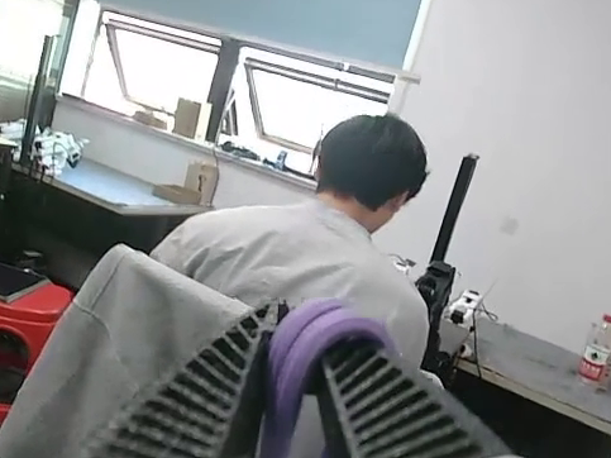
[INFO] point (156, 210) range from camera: 236.5 cm.
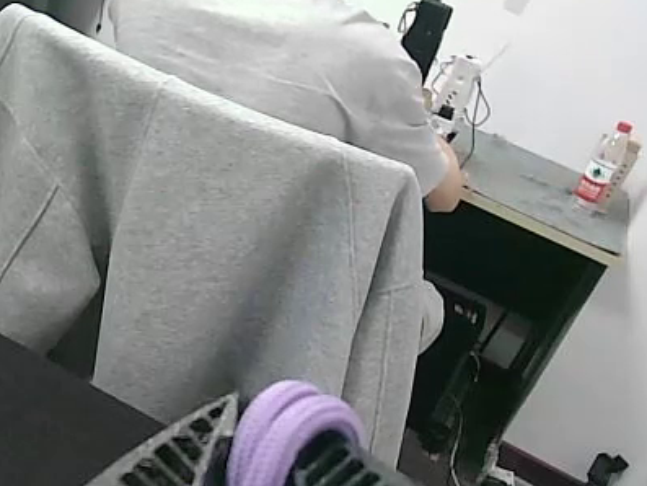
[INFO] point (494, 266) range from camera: 200.3 cm.
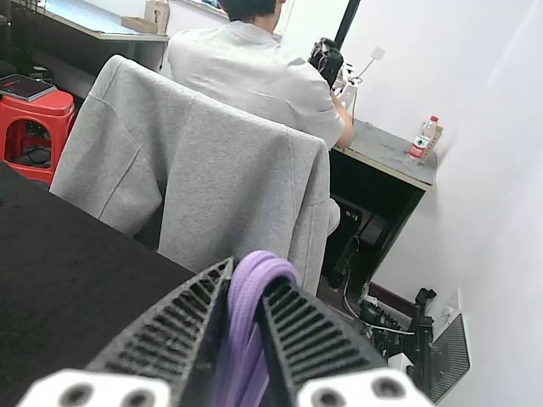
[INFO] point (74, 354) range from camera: 46.3 cm.
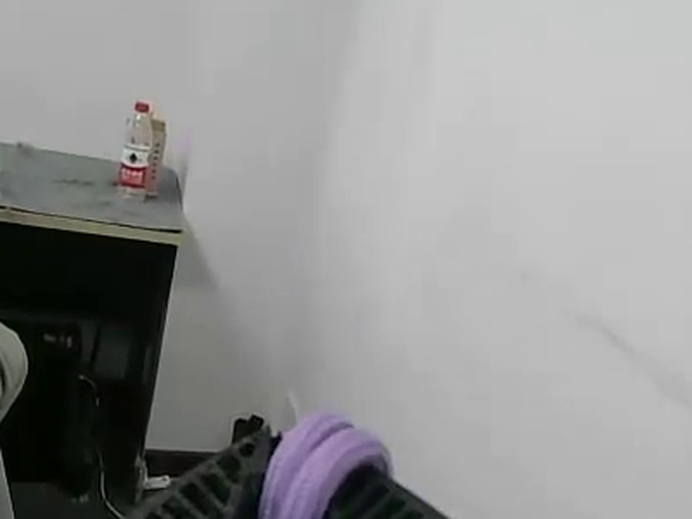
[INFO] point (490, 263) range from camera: 97.0 cm.
